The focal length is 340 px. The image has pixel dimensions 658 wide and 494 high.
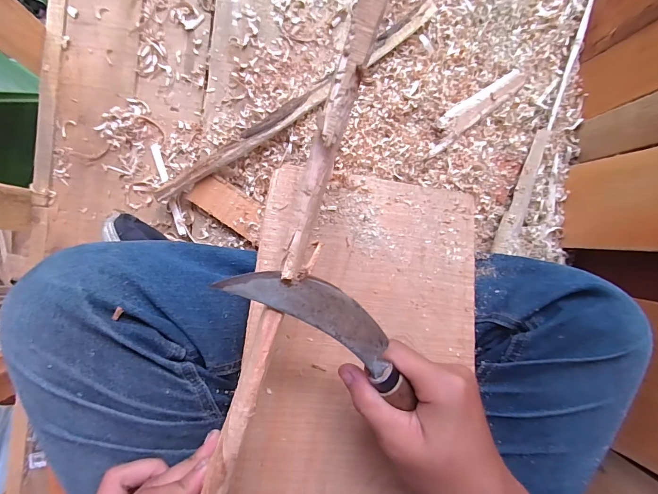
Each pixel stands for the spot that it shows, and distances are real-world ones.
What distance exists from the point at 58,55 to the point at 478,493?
0.598 m

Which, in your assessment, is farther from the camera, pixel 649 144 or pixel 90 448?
pixel 649 144

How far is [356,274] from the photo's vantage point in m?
0.298

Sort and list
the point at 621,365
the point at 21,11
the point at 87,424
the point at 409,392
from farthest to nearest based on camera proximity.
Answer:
1. the point at 21,11
2. the point at 621,365
3. the point at 87,424
4. the point at 409,392

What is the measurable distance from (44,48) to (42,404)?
41.7 centimetres

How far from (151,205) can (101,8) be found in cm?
24.2

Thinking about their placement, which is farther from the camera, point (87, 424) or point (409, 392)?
point (87, 424)

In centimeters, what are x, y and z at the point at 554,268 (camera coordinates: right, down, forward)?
(22.1, 2.1, 33.5)

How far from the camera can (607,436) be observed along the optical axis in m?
0.307

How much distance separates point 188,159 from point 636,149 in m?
0.547

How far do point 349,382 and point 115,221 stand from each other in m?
0.298

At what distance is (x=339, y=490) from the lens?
26.2 centimetres

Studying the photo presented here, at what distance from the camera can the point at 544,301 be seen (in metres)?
0.299

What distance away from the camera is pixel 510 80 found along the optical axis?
46.7 cm

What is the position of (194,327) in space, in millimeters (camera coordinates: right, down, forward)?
(-102, 60, 258)

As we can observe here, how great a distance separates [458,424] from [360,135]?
0.369 metres

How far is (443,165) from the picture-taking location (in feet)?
1.546

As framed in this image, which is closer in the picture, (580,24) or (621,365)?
(621,365)

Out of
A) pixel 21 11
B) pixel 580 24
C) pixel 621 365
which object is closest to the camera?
pixel 621 365

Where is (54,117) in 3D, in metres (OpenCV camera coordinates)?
(-0.333, -0.156, 0.414)

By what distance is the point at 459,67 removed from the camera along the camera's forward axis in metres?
0.474

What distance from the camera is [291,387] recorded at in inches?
10.62

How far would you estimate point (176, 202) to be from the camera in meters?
0.442
